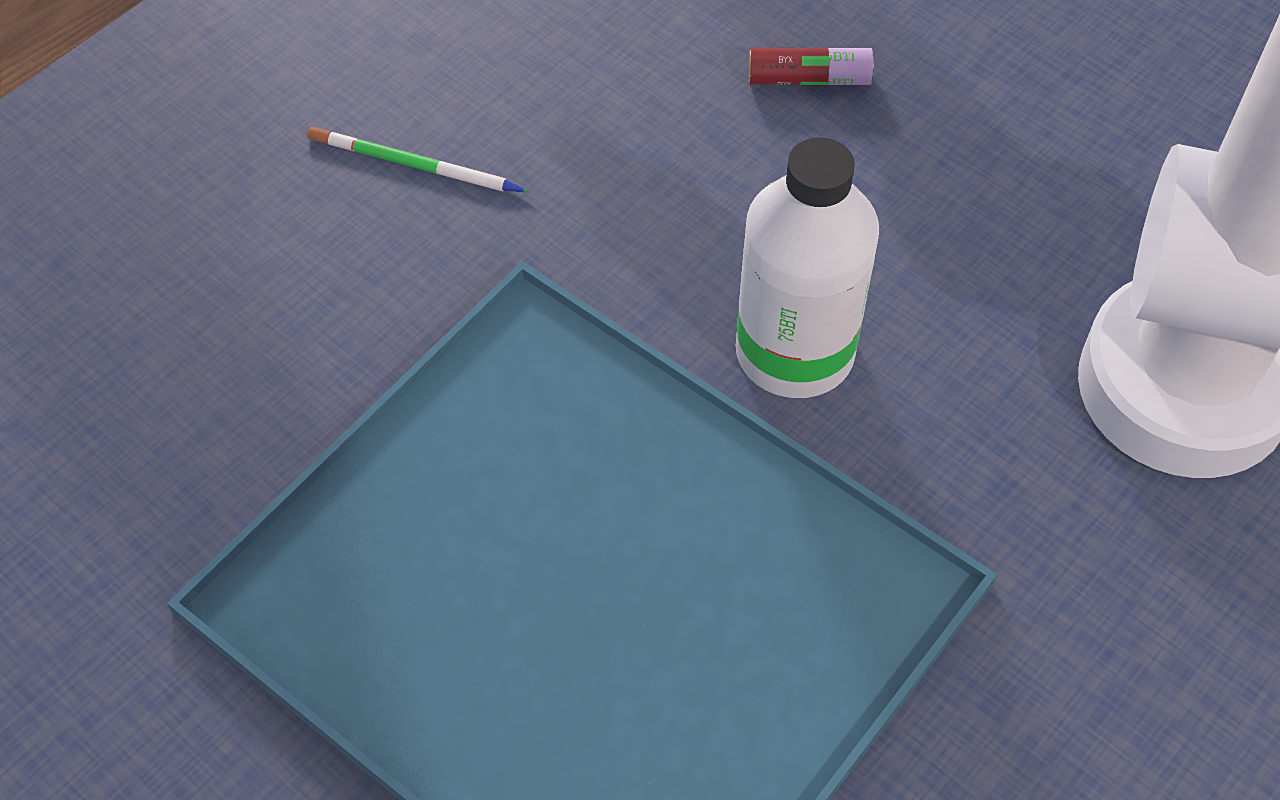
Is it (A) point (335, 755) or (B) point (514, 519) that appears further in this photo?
(B) point (514, 519)

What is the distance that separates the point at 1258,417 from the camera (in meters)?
0.828

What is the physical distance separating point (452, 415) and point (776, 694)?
0.717 ft

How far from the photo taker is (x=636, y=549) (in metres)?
0.825

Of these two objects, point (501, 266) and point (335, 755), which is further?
point (501, 266)

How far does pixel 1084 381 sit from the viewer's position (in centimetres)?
86.4

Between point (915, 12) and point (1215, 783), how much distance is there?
48.6 centimetres

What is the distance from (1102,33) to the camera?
39.80 inches

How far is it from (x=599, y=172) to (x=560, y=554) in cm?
24.1

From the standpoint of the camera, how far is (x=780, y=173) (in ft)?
3.130

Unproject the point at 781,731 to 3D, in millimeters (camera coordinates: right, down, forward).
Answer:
(64, 151, 776)

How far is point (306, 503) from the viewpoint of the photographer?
2.752ft

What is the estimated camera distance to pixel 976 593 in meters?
0.804

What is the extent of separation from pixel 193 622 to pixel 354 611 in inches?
2.92

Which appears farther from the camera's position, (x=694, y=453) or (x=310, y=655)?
(x=694, y=453)

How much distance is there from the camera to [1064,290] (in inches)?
35.88

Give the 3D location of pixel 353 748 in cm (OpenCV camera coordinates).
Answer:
(-12.8, 15.6, 76.3)
